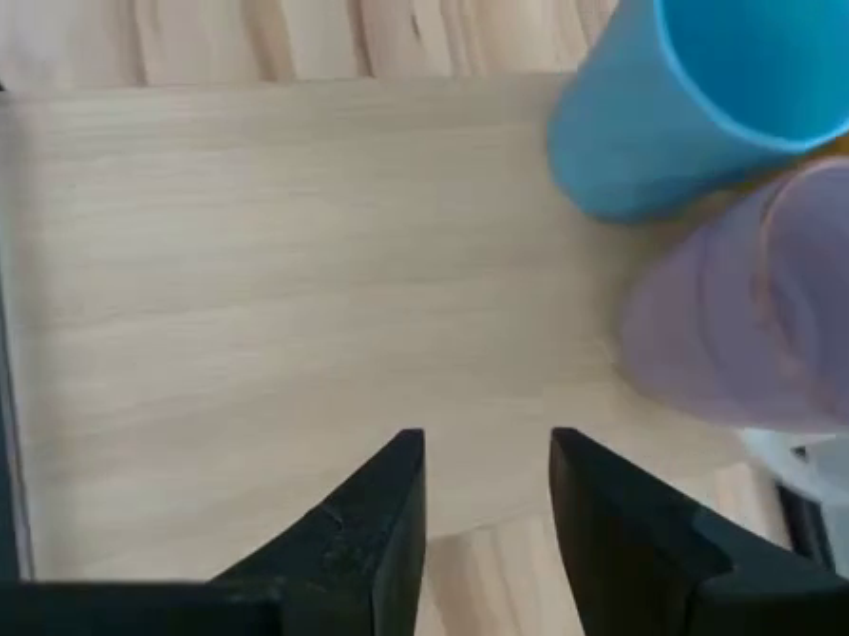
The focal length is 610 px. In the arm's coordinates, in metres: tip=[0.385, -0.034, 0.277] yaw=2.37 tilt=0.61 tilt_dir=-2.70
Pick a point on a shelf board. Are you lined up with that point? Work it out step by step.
Shelf board: at (253, 285)
Where the gripper would land, going straight down: (378, 460)
Gap right in the image: about -0.052 m
Gap up in the image: about 0.068 m
Image right, in the arm's axes = (cos(yaw), sin(yaw)) = (cos(2.37), sin(2.37)) = (-0.717, 0.697)
Image up, in the arm's axes = (-sin(yaw), cos(yaw)) = (-0.697, -0.717)
Move = gap right * image right + gap up * image up = -0.052 * (-0.717, 0.697) + 0.068 * (-0.697, -0.717) = (-0.010, -0.085) m
Target = tip + move = (0.385, -0.034) + (-0.010, -0.085) = (0.375, -0.119) m
Distance to move = sqrt((-0.010)^2 + (-0.085)^2) = 0.086 m
Lined up (within 0.02 m)? 0.086 >= 0.02, so no
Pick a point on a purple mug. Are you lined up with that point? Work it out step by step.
Purple mug: at (802, 285)
Where the gripper would land, going straight down: (378, 460)
Gap right in the image: about 0.153 m
Gap up in the image: about 0.066 m
Image right, in the arm's axes = (cos(yaw), sin(yaw)) = (cos(2.37), sin(2.37)) = (-0.717, 0.697)
Image up, in the arm's axes = (-sin(yaw), cos(yaw)) = (-0.697, -0.717)
Move = gap right * image right + gap up * image up = 0.153 * (-0.717, 0.697) + 0.066 * (-0.697, -0.717) = (-0.156, 0.059) m
Target = tip + move = (0.385, -0.034) + (-0.156, 0.059) = (0.229, 0.025) m
Distance to move = sqrt((-0.156)^2 + 0.059^2) = 0.167 m
Lined up (within 0.02 m)? 0.167 >= 0.02, so no
